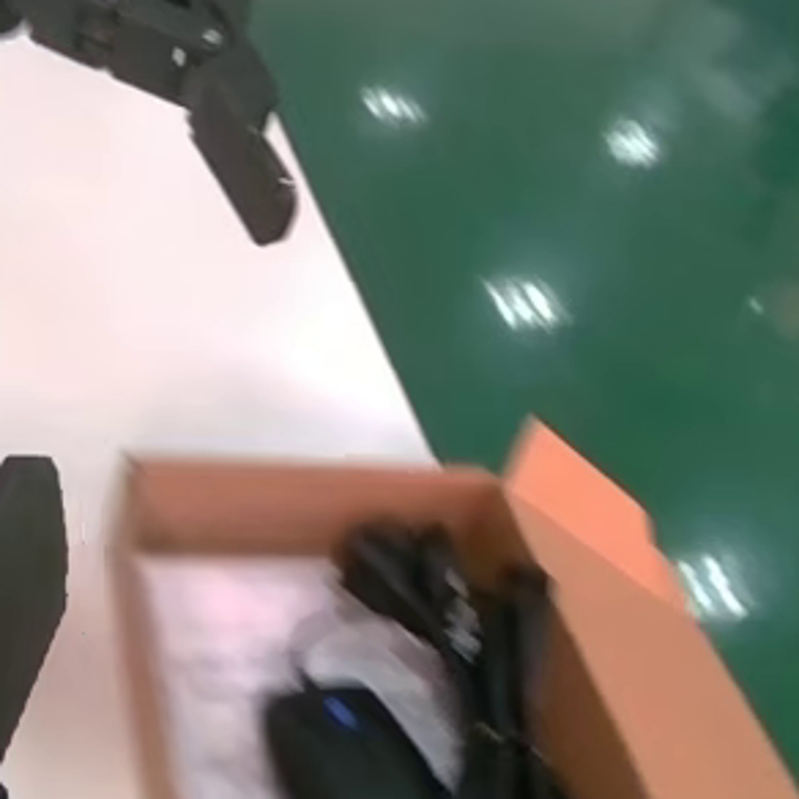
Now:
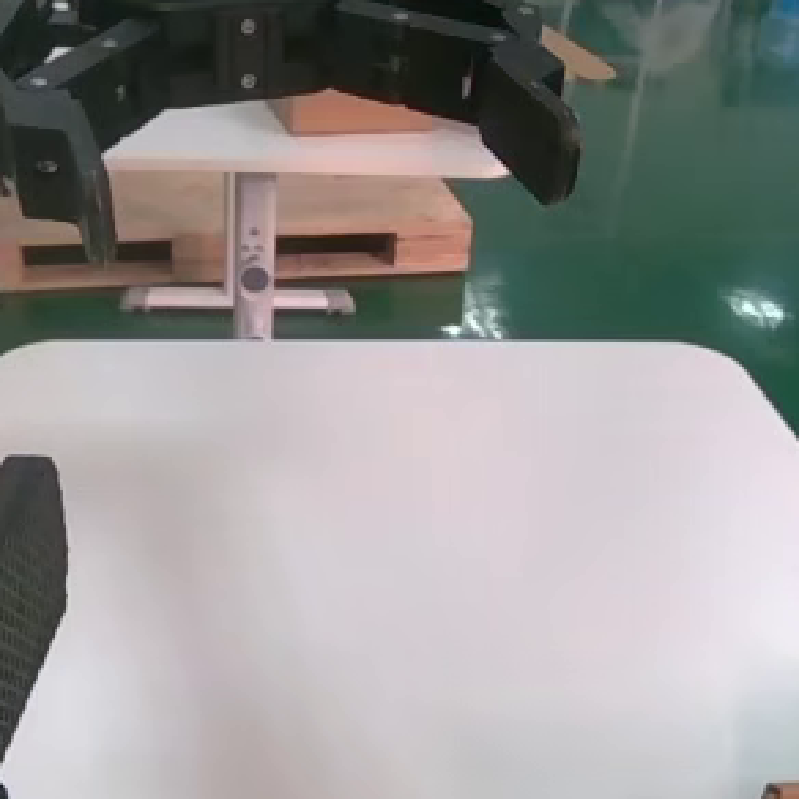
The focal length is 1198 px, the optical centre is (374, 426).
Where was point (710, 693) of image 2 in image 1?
[141, 402]
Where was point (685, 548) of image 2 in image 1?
[154, 260]
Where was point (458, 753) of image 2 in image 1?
out of view
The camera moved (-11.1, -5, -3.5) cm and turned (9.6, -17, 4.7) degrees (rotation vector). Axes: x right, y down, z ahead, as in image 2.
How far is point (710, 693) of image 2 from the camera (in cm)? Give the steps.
In image 1: (141, 402)
Lens distortion: small
Without the rotation = (141, 402) rotated by (-9.6, 17, -4.7) degrees = (507, 609)
Shift in x = 507 - 710 = -203 px
Pixels from centre = 507 - 374 = 133 px
Depth = (focal length * move right - pixels from centre * move ahead) / shift = (1198 * (-11.1) - 133 * (-3.5)) / (-203) = (-13297.8 - (-465.5)) / (-203) = -12832.3 / (-203) = 63.2 cm
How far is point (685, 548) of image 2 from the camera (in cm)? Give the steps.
In image 1: (154, 260)
Lens distortion: small
Without the rotation = (154, 260) rotated by (-9.6, 17, -4.7) degrees = (509, 467)
Shift in x = 509 - 685 = -176 px
Pixels from centre = 509 - 374 = 135 px
Depth = (focal length * move right - pixels from centre * move ahead) / shift = (1198 * (-11.1) - 135 * (-3.5)) / (-176) = (-13297.8 - (-472.5)) / (-176) = -12825.3 / (-176) = 72.9 cm
